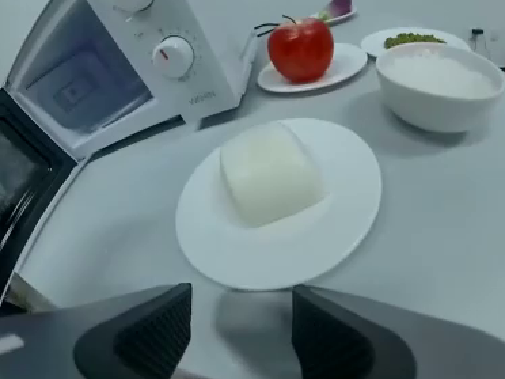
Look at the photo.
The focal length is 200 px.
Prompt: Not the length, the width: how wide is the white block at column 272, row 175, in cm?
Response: About 5.5 centimetres across.

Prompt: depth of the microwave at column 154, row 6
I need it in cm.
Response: It's roughly 14.6 centimetres from the lens.

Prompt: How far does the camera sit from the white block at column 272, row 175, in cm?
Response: Around 12.4 centimetres.

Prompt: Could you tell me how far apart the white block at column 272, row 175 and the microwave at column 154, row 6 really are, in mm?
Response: 194 millimetres or so.

